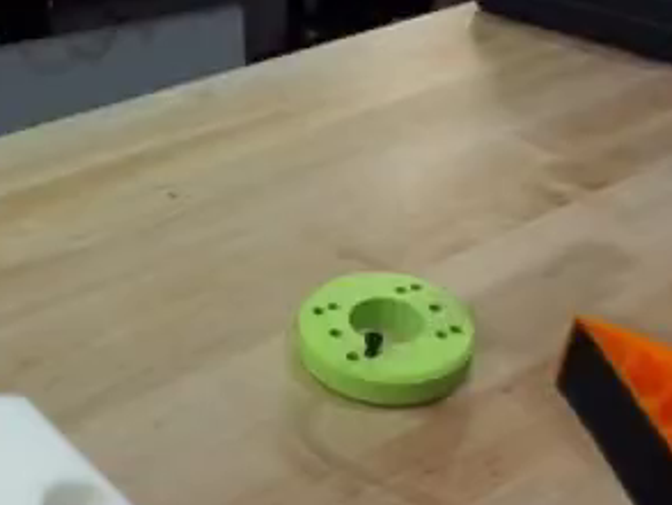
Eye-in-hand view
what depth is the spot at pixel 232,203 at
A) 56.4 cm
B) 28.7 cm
A
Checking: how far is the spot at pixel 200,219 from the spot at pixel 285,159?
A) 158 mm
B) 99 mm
B
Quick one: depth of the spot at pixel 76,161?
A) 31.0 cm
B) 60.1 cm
B
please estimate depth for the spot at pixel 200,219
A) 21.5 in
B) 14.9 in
A
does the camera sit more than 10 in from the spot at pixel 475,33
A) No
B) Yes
B
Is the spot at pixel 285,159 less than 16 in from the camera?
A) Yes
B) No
B
